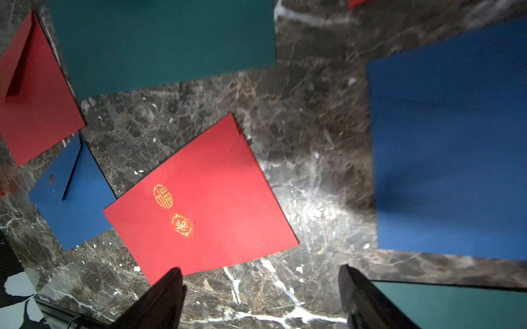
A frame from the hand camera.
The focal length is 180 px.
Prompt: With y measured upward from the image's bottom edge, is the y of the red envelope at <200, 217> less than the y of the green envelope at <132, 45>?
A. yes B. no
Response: A

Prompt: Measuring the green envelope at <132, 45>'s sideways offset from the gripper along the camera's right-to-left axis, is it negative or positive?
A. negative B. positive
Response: B

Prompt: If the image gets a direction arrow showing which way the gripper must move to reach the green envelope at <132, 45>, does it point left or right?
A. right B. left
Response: B

